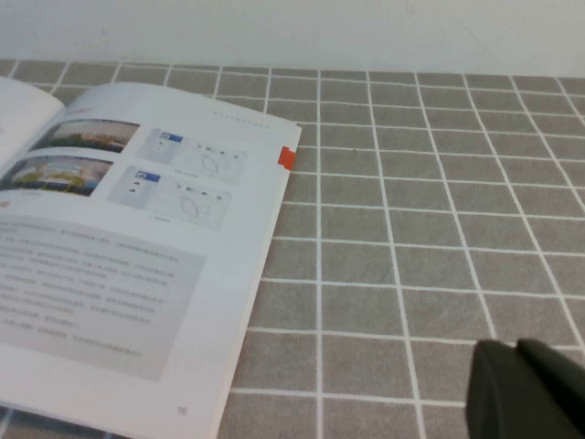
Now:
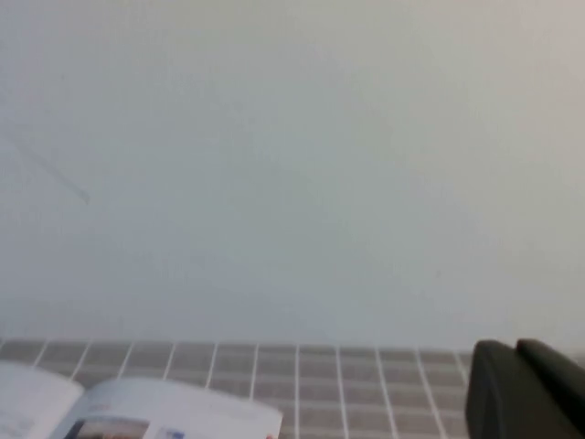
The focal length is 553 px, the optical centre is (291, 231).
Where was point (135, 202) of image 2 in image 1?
out of view
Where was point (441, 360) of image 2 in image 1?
[491, 86]
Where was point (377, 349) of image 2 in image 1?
[414, 76]
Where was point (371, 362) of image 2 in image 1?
[408, 86]
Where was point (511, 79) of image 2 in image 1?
out of view
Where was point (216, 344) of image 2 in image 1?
[221, 66]
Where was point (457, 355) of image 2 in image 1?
[510, 81]
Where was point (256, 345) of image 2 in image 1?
[269, 69]
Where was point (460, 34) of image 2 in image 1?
out of view
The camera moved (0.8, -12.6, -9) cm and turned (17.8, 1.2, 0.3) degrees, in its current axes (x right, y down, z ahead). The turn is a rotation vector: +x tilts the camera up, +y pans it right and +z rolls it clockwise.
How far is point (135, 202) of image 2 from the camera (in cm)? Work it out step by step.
Match in image 1: out of view, so can't triangulate
Estimated depth ~ 59.2 cm
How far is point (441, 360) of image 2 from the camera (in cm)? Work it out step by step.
Match in image 1: (491, 86)
Lens distortion: small
Without the rotation = (491, 86) rotated by (-17.8, -1.2, -0.3) degrees = (472, 260)
Parallax in y = 260 - 360 = -100 px
Pixels from centre = 260 - 231 = 29 px
Depth = (focal length * move down - pixels from centre * move ahead) / parallax = (553 * (-12.6) - 29 * (-9)) / (-100) = (-6967.8 - (-261)) / (-100) = -6706.8 / (-100) = 67.1 cm
